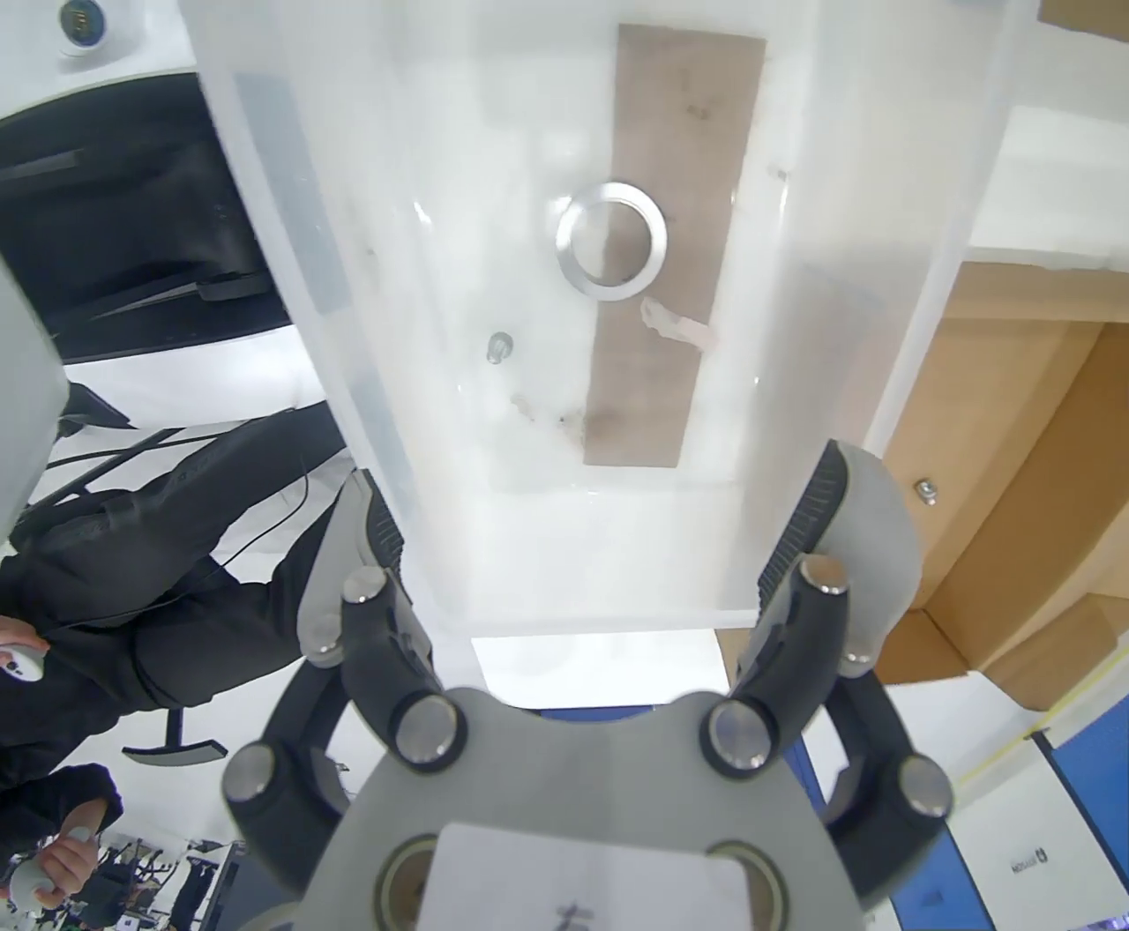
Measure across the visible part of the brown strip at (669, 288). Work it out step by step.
Real span ~ 21.4 cm
Opposite edges: (654, 466), (692, 31)
Apparent span = sqrt((692 - 654)**2 + (466 - 31)**2) = 437 px
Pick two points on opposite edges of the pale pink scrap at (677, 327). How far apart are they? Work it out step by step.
Real span ~ 4.7 cm
Opposite edges: (639, 309), (713, 345)
Apparent span = sqrt((713 - 639)**2 + (345 - 309)**2) = 82 px
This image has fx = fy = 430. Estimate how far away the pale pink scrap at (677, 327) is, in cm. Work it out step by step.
Distance from the camera = focal length * real span / apparent span = 430 * 4.7 / 82 = 24.6 cm
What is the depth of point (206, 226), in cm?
51.9
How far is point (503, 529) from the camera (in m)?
0.308
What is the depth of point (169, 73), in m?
0.397
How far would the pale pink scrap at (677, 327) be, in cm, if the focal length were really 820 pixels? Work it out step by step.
Distance from the camera = focal length * real span / apparent span = 820 * 4.7 / 82 = 47.0 cm
